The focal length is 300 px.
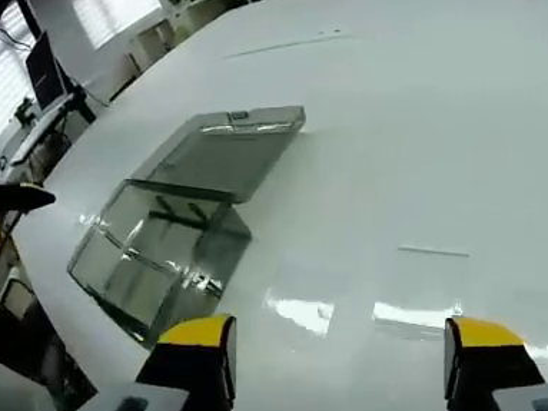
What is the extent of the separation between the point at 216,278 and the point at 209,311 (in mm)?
25

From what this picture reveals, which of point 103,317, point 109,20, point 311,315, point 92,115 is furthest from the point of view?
point 109,20

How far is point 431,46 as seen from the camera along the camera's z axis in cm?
32.6

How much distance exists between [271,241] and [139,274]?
13.9 cm

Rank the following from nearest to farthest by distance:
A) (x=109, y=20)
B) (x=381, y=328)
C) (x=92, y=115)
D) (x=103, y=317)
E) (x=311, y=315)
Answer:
(x=381, y=328), (x=311, y=315), (x=103, y=317), (x=92, y=115), (x=109, y=20)

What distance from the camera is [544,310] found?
0.11 meters

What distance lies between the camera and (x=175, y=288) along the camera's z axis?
173 millimetres

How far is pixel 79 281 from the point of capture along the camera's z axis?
0.22 metres

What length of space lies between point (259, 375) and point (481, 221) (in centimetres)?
17.2

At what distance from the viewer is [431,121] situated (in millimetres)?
238

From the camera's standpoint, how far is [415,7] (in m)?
0.45

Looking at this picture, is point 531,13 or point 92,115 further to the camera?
point 92,115

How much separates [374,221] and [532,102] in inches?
8.16

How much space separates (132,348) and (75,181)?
455 millimetres

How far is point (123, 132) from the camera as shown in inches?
21.89

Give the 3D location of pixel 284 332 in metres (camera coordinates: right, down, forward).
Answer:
(0.004, 0.079, 0.177)

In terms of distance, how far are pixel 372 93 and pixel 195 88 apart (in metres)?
0.37

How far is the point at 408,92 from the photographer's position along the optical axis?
0.28 metres

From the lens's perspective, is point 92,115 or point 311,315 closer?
point 311,315

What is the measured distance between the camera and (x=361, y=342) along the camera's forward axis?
153 millimetres

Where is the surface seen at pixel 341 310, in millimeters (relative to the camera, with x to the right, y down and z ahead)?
(39, 64, 172)

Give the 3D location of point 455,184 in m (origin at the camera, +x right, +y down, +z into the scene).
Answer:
(0.130, -0.014, 0.189)
